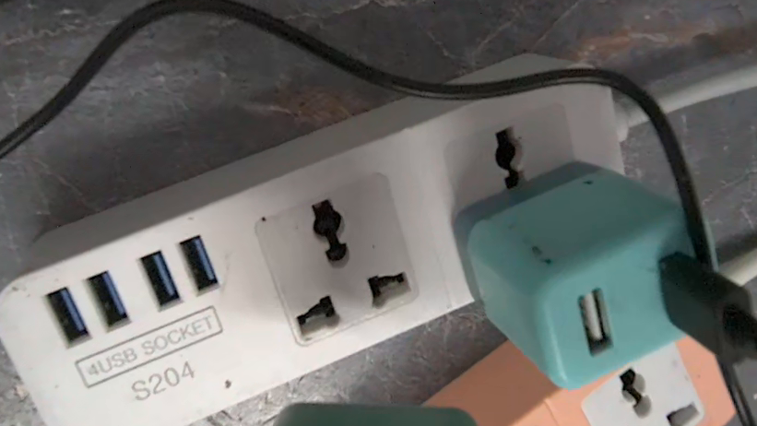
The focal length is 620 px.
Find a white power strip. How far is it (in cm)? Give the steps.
Position in the image: (210, 289)
Opposite edges: (17, 370), (616, 121)
Size in pixels = √((616 − 17)² + (370 − 121)²) = 649 px
Actual size ≈ 15.7 cm
Distance = focal length × actual size ÷ size in pixels = 620 × 15.7 ÷ 649 = 15.0 cm
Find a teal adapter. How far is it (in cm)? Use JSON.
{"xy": [567, 243], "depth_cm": 12.3}
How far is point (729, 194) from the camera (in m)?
0.214
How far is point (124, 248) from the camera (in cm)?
14.1
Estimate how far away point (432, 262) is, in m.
0.160
